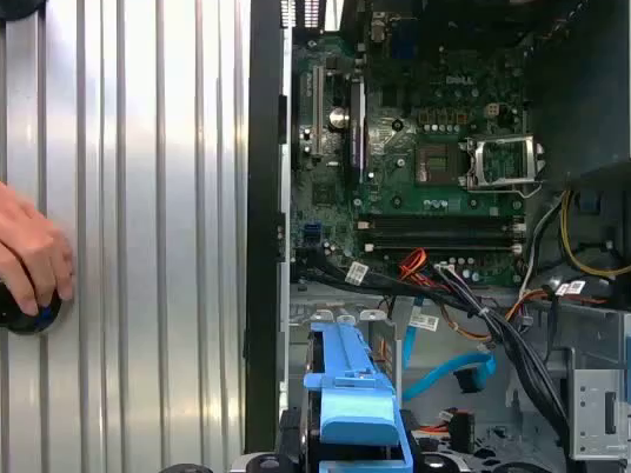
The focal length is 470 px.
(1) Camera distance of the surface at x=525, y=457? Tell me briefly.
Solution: I'd estimate 41.0 centimeters.
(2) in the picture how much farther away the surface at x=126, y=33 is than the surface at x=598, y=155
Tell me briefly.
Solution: It's 12.1 centimeters farther away.
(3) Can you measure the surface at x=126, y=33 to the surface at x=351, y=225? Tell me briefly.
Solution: Around 29.9 centimeters.
